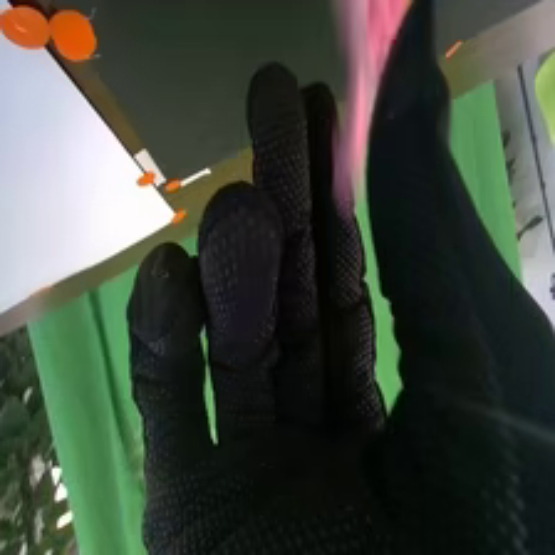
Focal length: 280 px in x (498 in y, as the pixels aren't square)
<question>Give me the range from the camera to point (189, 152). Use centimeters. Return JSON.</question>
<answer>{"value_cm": 20.0}</answer>
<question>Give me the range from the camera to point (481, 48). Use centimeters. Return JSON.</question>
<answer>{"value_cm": 29.2}</answer>
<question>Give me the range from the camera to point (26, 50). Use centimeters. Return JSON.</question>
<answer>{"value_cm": 9.9}</answer>
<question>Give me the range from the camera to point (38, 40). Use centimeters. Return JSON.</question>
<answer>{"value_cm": 9.9}</answer>
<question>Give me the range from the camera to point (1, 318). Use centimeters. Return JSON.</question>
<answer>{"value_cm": 28.6}</answer>
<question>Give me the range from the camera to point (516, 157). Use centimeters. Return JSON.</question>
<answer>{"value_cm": 208.8}</answer>
